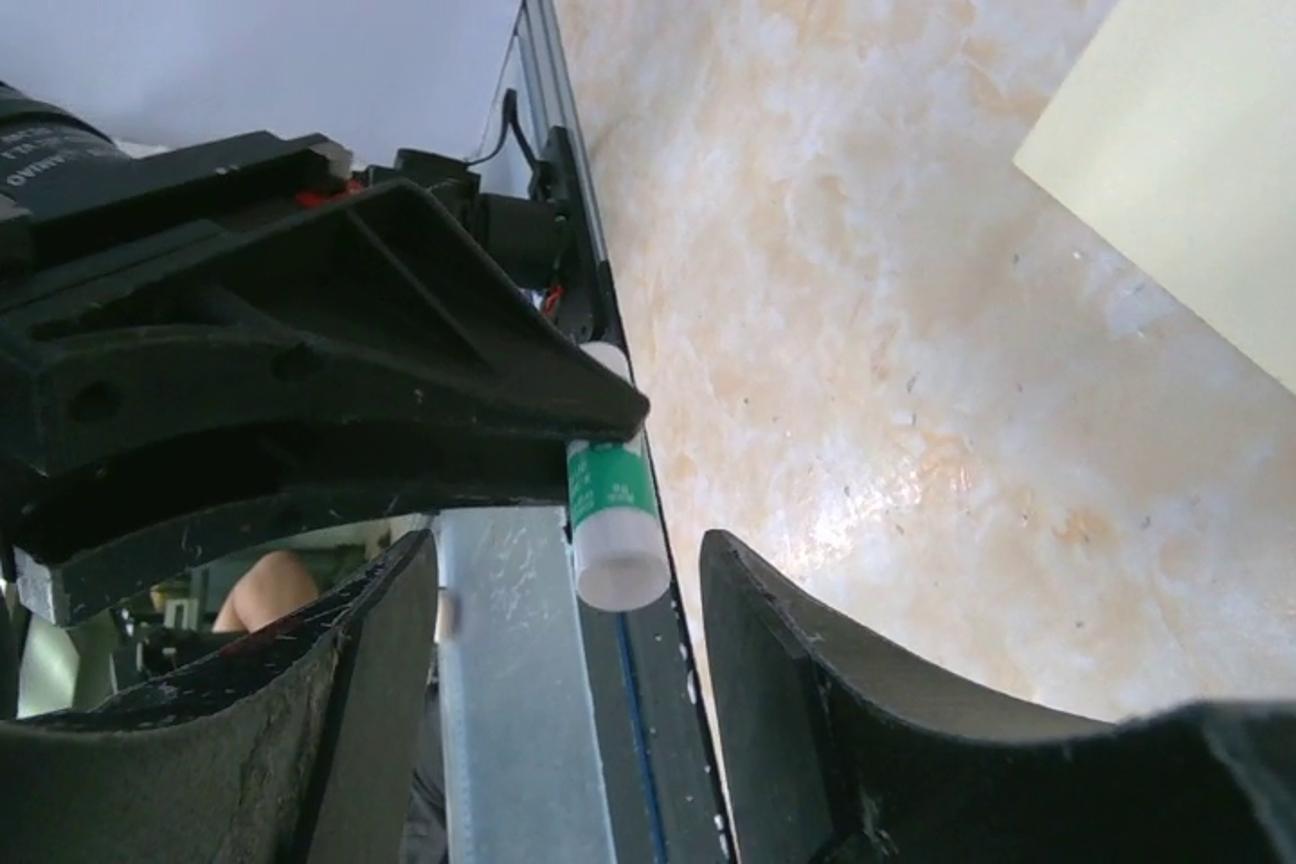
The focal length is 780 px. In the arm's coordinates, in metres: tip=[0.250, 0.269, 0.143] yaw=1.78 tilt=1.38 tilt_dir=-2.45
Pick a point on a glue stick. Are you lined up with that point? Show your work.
Glue stick: pixel (614, 512)
Going straight down, the gripper lands at: (644, 546)
Error right in the image ≈ -0.008 m
Error up in the image ≈ 0.008 m
Image right, in the arm's axes = (cos(yaw), sin(yaw)) = (cos(1.78), sin(1.78)) = (-0.208, 0.978)
Image up, in the arm's axes = (-sin(yaw), cos(yaw)) = (-0.978, -0.208)
Move = error right · image right + error up · image up = -0.008 · (-0.208, 0.978) + 0.008 · (-0.978, -0.208) = (-0.006, -0.009) m
Target = tip + move = (0.250, 0.269) + (-0.006, -0.009) = (0.244, 0.260) m
Distance to move = √((-0.006)² + (-0.009)²) = 0.011 m
Lined up (within 0.02 m)? 0.011 < 0.02, so yes
